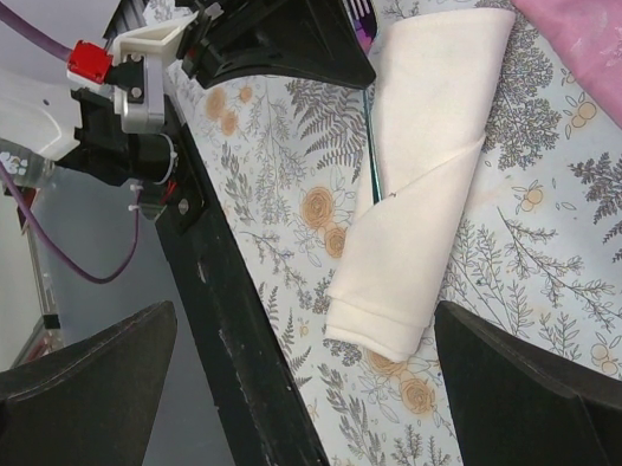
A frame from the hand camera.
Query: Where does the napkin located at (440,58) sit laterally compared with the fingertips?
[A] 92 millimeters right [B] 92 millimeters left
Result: A
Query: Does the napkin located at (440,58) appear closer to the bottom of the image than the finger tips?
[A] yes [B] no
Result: B
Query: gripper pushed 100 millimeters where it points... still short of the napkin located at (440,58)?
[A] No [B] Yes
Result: B
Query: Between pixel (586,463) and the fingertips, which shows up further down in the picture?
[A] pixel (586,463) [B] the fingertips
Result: A
